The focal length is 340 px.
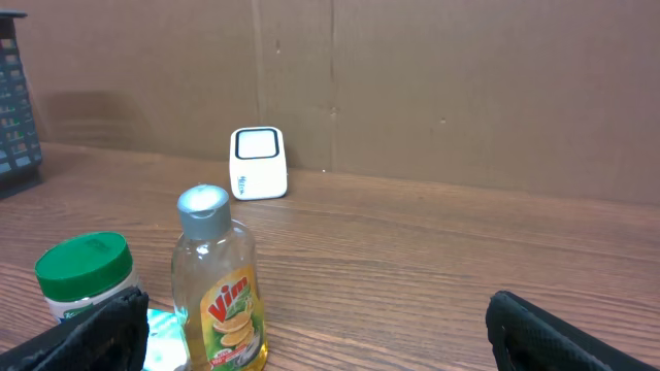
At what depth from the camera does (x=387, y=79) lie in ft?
1.837

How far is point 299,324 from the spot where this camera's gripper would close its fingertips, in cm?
25.1

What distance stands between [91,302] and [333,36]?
0.489m

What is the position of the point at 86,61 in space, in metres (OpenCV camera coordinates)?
(-0.521, -0.266, 0.716)

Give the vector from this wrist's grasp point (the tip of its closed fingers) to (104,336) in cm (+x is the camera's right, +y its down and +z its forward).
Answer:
(-5.1, 0.0, -1.9)

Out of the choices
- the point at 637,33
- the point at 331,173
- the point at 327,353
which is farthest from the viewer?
the point at 331,173

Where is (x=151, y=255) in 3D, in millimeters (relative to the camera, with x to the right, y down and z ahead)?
(-222, 90, 420)

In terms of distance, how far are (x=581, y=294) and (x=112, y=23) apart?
88.0 cm

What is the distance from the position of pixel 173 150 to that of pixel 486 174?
2.126 ft

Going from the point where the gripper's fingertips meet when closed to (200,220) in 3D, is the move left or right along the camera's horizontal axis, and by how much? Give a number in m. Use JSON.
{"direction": "left", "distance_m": 0.078}

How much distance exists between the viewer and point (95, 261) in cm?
27.7

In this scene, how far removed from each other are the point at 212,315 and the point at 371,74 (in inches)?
18.10

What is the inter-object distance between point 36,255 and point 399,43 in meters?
0.587

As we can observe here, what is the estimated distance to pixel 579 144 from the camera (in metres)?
0.521

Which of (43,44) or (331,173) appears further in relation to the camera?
(43,44)

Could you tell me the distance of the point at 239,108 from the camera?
659 millimetres

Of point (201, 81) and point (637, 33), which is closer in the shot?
point (637, 33)

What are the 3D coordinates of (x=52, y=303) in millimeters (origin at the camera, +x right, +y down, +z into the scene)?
(-223, 97, 269)

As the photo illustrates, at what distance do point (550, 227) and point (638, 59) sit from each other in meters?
0.259

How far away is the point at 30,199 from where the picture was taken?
1.816ft

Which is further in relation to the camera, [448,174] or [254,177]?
[448,174]

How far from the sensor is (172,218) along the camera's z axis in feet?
1.632

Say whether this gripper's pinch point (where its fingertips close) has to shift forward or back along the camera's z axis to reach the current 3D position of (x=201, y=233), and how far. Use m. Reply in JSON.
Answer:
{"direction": "forward", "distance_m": 0.116}

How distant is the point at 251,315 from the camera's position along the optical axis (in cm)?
24.8

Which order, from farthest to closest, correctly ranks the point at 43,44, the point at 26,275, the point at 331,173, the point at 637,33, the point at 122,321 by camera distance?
the point at 43,44 > the point at 331,173 > the point at 637,33 > the point at 26,275 > the point at 122,321

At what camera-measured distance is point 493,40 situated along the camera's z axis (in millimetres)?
495

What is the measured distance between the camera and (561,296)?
0.356 metres
